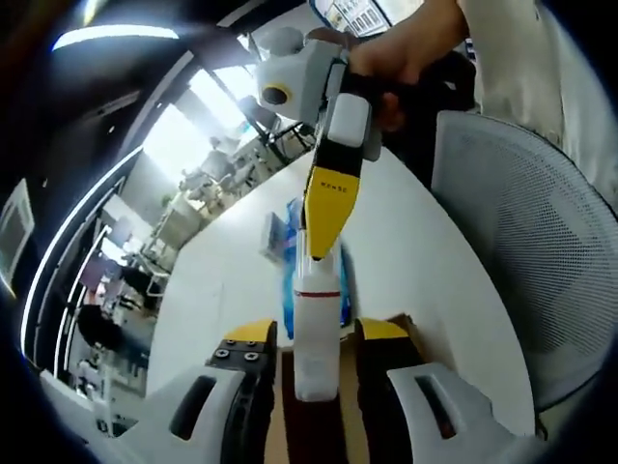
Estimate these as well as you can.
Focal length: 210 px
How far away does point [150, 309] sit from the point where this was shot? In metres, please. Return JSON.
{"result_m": 1.980}
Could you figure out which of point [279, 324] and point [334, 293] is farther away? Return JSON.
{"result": "point [279, 324]"}
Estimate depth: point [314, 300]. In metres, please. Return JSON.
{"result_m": 0.108}
